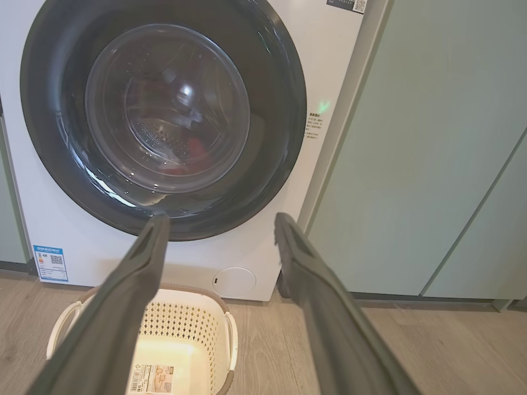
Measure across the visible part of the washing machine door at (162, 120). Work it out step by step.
Actual span ~ 48.1 cm
Opposite edges: (26, 120), (304, 120)
Apparent span = 304 - 26 = 278 px
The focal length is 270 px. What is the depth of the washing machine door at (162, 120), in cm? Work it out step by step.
Distance from the camera = focal length * actual span / apparent span = 270 * 48.1 / 278 = 46.7 cm
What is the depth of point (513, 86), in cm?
50.9
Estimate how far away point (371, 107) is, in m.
0.506
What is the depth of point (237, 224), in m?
0.553
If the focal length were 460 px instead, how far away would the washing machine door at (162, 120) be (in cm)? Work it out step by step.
Distance from the camera = focal length * actual span / apparent span = 460 * 48.1 / 278 = 79.6 cm
